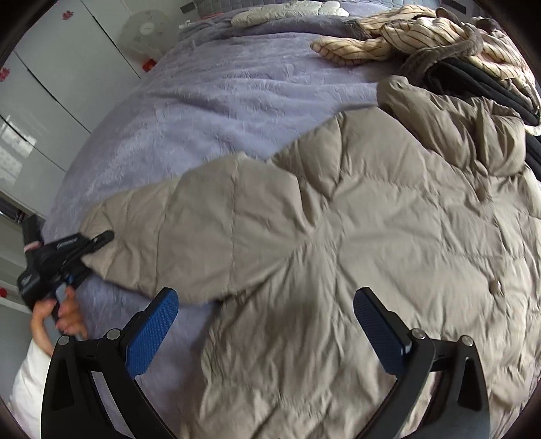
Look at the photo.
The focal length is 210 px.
the point at (229, 304) observed depth: 20.7 centimeters
farther target (the point at (191, 66), the point at (141, 149)): the point at (191, 66)
the point at (125, 301) behind the point at (321, 225) (depth): 3.4 centimeters
measured depth of the point at (133, 242): 27.4 centimeters
camera range to the point at (201, 80): 42.0 centimeters
Distance (the point at (141, 149), the point at (133, 242)): 22.6 centimeters
true distance the point at (201, 80) to the point at (321, 225): 49.1 centimeters
